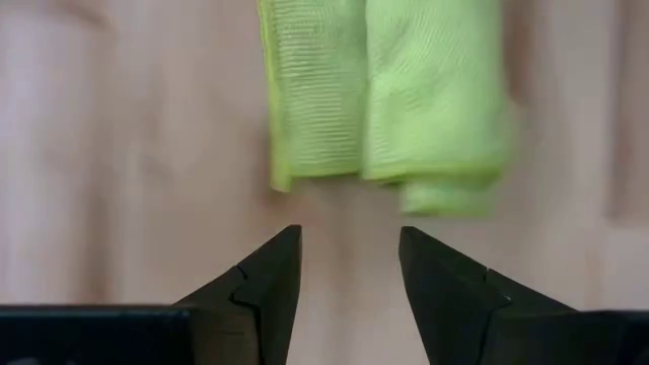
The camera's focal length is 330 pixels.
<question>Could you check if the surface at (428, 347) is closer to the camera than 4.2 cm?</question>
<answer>no</answer>
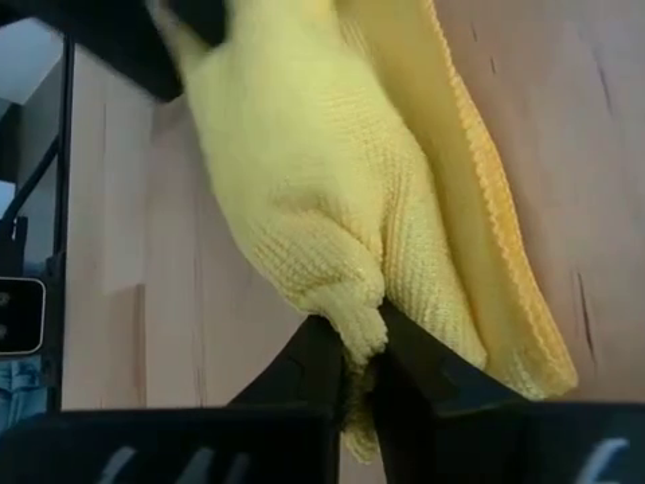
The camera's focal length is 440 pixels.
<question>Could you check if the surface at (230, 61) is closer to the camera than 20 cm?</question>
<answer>yes</answer>
